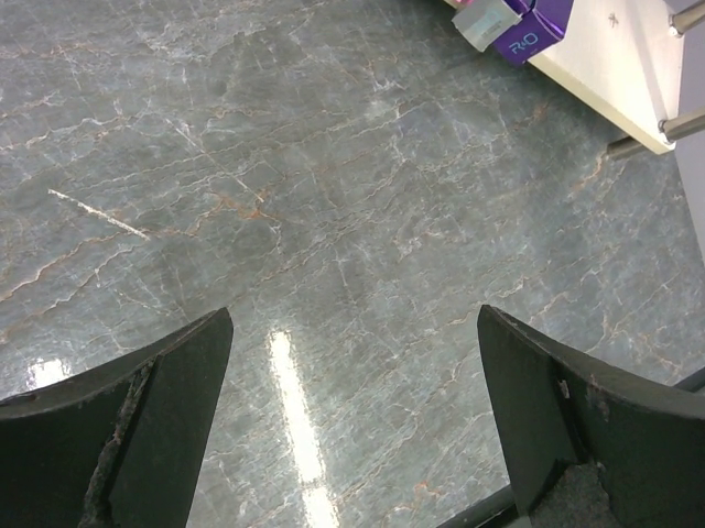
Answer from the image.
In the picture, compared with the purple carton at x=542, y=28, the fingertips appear lower.
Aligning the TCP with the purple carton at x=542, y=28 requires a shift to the right.
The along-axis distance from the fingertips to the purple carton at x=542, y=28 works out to 29.5 cm.
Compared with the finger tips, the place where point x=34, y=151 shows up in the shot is higher.
